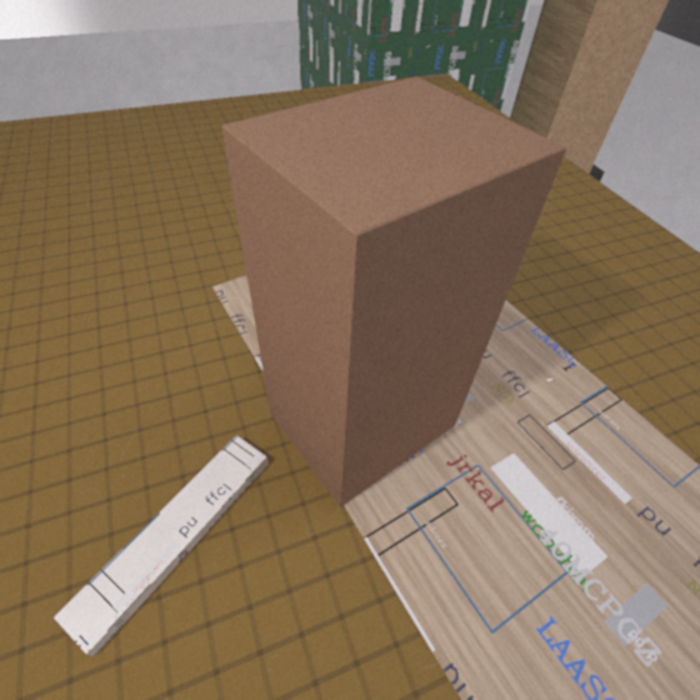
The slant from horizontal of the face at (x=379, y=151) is 0°.
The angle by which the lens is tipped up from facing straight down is 41°.
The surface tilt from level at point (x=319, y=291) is 90°.
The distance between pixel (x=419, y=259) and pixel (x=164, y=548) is 28 centimetres.
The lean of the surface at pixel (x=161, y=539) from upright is 90°.
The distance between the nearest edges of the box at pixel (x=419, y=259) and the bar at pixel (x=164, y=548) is 3 centimetres.
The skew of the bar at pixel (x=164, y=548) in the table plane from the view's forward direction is 32°.
